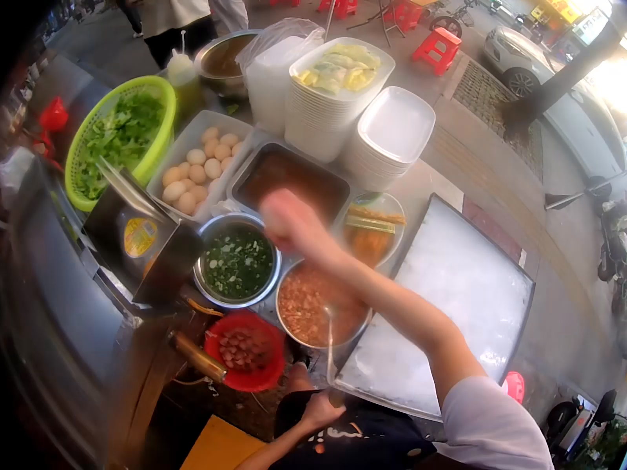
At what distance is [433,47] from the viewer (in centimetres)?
211.9

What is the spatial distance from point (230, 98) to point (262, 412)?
58.21 inches

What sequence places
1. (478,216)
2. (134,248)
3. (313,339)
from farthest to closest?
(478,216) → (313,339) → (134,248)

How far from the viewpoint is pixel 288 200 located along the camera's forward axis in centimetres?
31.6

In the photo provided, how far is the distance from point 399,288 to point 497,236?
0.57 metres

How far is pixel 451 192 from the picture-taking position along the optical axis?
0.63 m

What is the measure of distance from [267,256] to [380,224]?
27.0cm

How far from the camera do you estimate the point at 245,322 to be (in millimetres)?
1019

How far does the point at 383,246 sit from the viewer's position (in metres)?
0.54

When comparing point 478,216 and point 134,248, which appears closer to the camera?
point 134,248

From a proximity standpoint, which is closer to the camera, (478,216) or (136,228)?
(136,228)

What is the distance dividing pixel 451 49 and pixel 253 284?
10.060 ft

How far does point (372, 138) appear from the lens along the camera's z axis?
44.4cm

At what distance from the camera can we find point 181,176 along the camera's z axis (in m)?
0.51

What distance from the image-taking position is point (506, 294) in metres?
0.56

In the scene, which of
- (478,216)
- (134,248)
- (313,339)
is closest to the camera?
(134,248)

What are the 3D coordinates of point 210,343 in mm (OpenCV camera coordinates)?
(-456, 459, 896)

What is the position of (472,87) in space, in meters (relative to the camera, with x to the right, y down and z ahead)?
(2.088, -2.052, 2.294)

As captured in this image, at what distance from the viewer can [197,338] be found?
0.85 metres

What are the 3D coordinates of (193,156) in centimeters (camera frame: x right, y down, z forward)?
(-30.4, -19.4, 53.0)

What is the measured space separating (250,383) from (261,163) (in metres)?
0.98

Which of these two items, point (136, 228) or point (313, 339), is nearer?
point (136, 228)

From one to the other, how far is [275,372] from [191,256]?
2.414ft
